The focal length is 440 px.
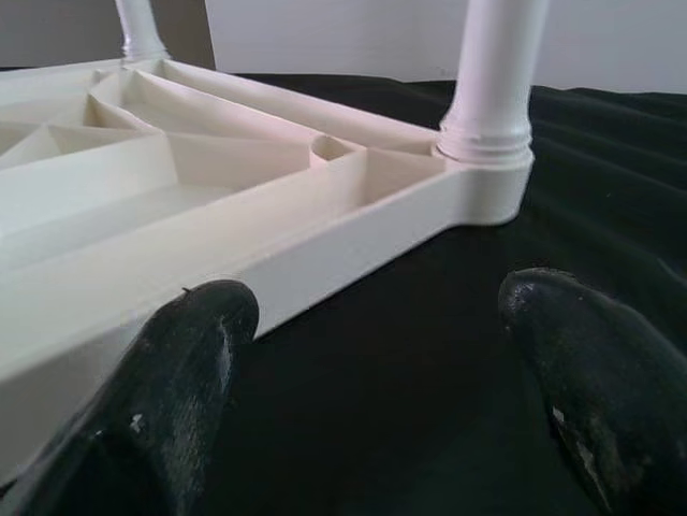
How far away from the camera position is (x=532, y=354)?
8.4cm

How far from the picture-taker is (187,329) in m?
0.072

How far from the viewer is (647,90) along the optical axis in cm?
43.3

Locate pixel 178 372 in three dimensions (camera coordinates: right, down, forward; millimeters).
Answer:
(-25, 18, 65)

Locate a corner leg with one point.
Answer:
[490, 65]

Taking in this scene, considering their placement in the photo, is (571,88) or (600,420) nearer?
(600,420)

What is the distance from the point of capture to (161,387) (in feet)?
0.203

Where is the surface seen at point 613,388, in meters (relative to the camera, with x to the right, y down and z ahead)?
(0.040, 0.020, 0.064)

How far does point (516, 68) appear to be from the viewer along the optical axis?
204 millimetres

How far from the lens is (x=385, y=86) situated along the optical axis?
1.782 ft

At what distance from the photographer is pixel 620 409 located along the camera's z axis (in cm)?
6.2

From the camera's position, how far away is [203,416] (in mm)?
71

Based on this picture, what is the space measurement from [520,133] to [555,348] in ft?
0.554

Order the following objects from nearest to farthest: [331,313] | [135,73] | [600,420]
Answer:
[600,420], [331,313], [135,73]

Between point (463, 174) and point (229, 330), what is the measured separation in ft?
0.547

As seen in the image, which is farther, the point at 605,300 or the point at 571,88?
the point at 571,88

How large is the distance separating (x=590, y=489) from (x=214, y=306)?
0.069 metres

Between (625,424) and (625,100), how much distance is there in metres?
0.504
